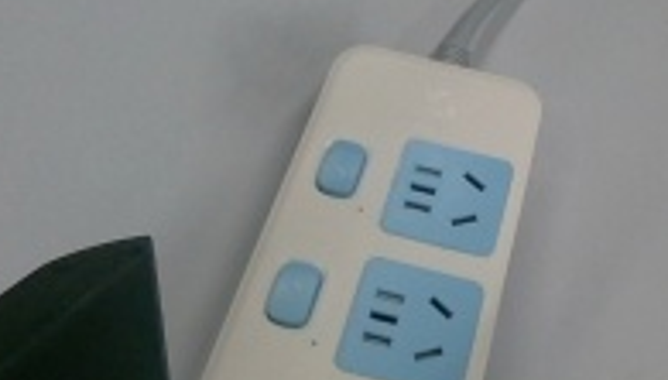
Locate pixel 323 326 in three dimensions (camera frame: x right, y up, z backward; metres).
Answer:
(-0.002, -0.037, -0.202)

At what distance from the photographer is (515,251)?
0.242 metres

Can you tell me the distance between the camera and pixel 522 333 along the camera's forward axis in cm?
22.7

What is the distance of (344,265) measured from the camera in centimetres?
21.0

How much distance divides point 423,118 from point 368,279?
0.058 metres

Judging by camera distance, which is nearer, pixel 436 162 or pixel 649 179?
pixel 436 162

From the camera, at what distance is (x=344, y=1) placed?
301 mm

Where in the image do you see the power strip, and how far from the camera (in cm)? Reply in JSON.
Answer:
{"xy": [354, 333], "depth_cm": 20.0}

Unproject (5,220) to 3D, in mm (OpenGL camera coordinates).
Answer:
(-104, -10, -259)

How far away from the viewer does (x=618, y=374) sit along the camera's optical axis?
0.715 ft

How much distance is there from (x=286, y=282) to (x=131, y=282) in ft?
0.411

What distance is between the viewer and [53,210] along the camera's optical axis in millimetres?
260

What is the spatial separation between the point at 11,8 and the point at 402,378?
215 millimetres

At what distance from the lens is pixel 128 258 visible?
8.4 cm

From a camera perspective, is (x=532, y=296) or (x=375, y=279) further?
(x=532, y=296)

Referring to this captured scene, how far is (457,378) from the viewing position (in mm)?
191

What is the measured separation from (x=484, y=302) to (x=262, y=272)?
0.062 meters

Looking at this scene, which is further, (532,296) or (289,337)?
(532,296)
